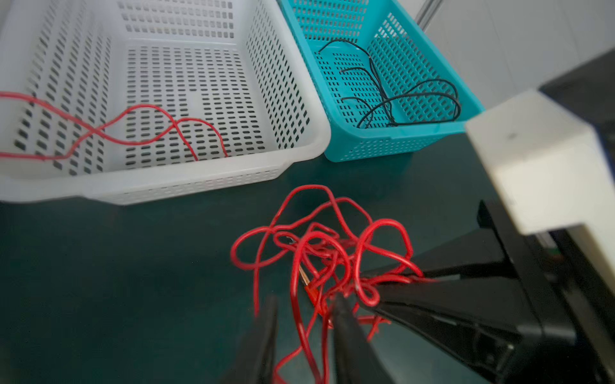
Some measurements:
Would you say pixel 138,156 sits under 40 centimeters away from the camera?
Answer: yep
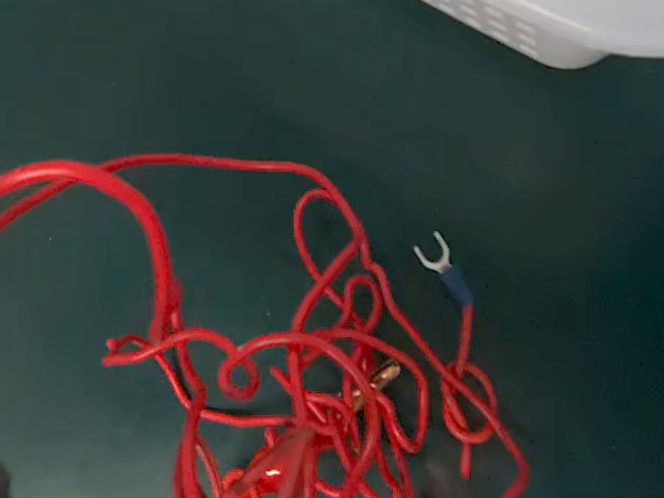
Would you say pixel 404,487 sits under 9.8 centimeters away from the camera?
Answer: nope
